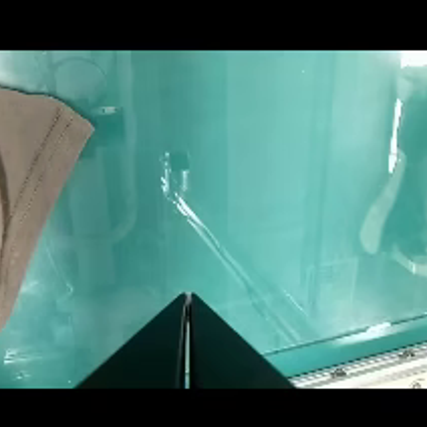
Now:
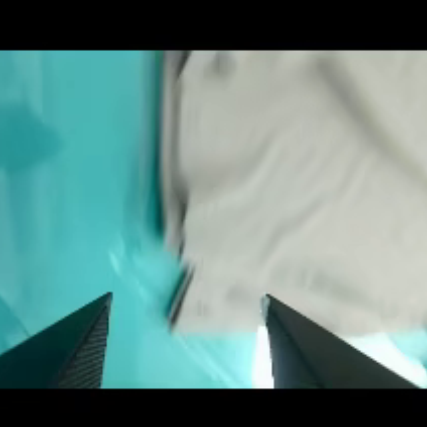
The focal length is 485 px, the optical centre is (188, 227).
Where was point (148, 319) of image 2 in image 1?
out of view
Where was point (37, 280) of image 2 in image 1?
out of view
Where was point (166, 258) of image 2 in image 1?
out of view
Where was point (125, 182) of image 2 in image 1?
out of view
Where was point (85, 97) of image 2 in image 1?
out of view
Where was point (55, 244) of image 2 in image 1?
out of view
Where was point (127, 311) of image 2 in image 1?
out of view
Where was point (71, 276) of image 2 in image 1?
out of view
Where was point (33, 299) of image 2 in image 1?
out of view
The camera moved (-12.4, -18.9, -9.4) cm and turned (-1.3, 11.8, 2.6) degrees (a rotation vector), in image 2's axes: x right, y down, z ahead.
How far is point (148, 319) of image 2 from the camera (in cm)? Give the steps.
In image 1: out of view, so can't triangulate
Estimated depth ≈ 32.3 cm
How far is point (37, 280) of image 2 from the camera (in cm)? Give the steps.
In image 1: out of view, so can't triangulate
Estimated depth ≈ 27.7 cm
